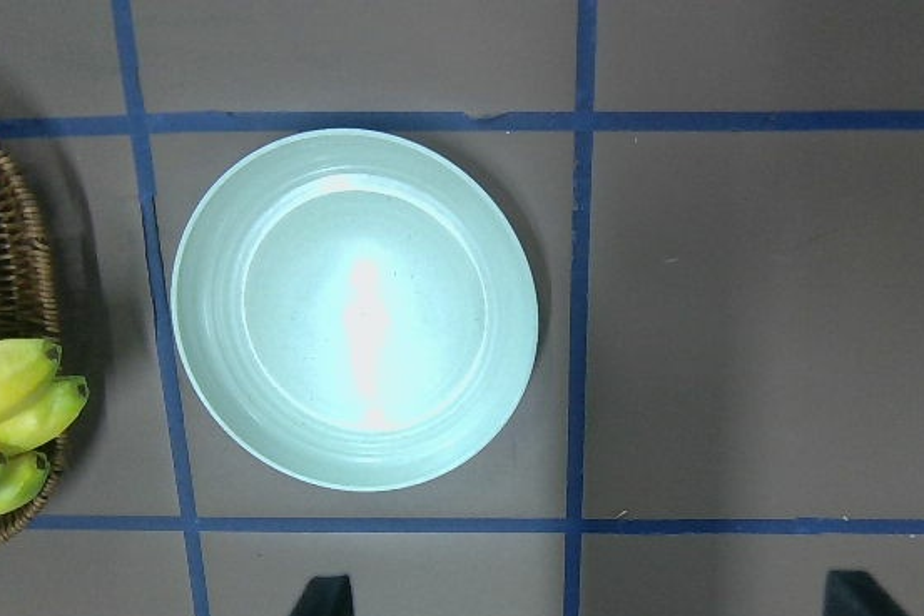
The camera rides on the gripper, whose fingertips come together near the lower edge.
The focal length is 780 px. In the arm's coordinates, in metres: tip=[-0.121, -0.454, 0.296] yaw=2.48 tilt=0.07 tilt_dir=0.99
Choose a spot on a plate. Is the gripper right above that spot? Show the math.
Plate: at (353, 291)
Going straight down, the gripper lands at: (560, 322)
Offset right in the image ≈ -0.115 m
Offset up in the image ≈ 0.021 m
Image right, in the arm's axes = (cos(yaw), sin(yaw)) = (cos(2.48), sin(2.48)) = (-0.789, 0.614)
Image up, in the arm's axes = (-sin(yaw), cos(yaw)) = (-0.614, -0.789)
Move = offset right × image right + offset up × image up = -0.115 × (-0.789, 0.614) + 0.021 × (-0.614, -0.789) = (0.078, -0.087) m
Goal = tip + move = (-0.121, -0.454) + (0.078, -0.087) = (-0.043, -0.541) m
Distance to move = √(0.078² + (-0.087)²) = 0.117 m
Lined up (within 0.02 m)? 0.117 ≥ 0.02, so no
